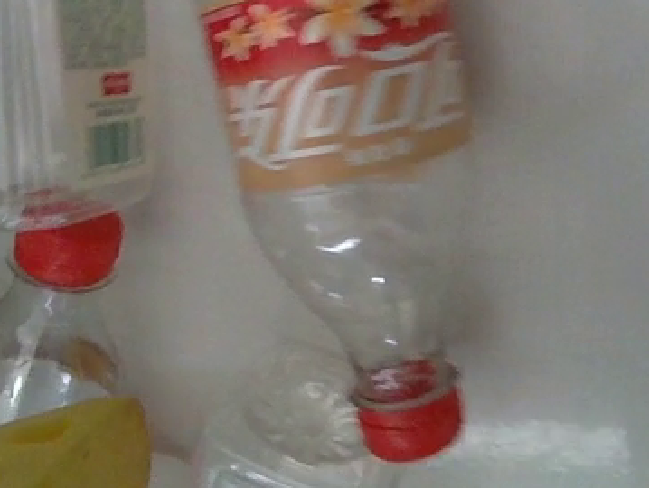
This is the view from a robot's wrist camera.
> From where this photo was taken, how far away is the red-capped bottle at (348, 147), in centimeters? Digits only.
15.6
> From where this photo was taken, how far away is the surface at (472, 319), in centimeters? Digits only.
22.2
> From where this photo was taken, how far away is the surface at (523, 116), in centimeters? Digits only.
19.6
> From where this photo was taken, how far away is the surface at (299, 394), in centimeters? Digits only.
22.5
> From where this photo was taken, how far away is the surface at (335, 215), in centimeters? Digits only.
16.7
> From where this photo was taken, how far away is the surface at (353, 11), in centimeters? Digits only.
14.9
